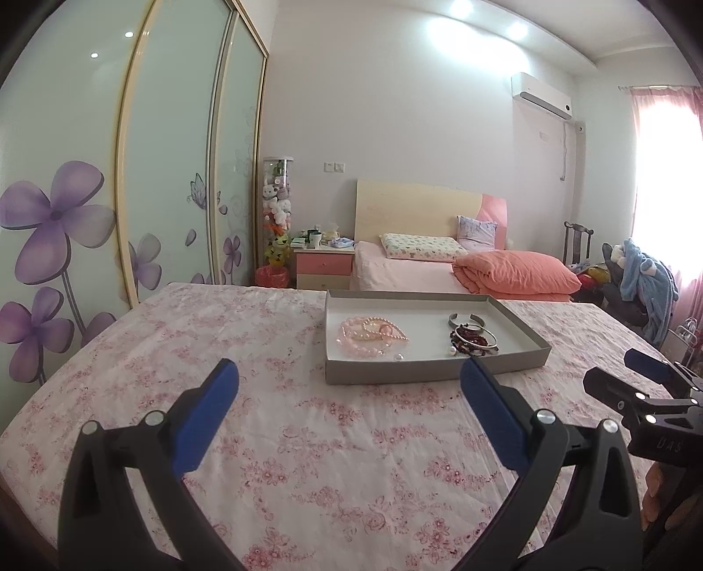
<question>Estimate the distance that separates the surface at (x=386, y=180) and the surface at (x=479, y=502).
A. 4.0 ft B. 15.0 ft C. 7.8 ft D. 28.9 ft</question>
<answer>C.</answer>
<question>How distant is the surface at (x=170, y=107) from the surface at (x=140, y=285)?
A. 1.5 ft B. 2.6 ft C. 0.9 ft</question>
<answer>B.</answer>
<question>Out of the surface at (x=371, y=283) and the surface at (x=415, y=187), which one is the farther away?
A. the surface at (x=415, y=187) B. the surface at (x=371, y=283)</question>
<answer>A.</answer>
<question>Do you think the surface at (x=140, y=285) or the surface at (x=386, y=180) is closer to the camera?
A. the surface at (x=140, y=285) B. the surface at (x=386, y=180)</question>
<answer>A.</answer>
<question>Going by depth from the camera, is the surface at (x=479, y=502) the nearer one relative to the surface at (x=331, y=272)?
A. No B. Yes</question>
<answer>B.</answer>
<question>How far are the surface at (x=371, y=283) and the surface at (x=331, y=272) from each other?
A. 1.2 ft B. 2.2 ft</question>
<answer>B.</answer>
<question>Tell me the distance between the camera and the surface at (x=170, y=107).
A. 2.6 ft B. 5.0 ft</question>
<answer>A.</answer>
